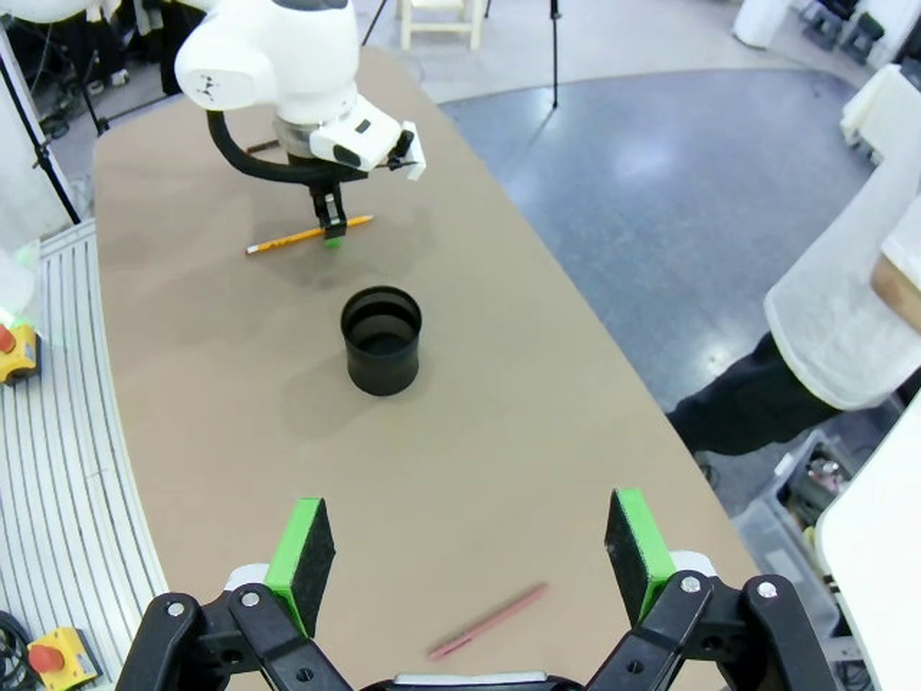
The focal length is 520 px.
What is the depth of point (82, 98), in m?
2.232
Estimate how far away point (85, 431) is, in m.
0.644
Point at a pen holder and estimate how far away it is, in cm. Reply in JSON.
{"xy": [382, 320], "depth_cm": 57.1}
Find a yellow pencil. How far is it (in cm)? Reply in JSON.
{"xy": [360, 219], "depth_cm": 69.4}
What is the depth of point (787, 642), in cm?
6.9
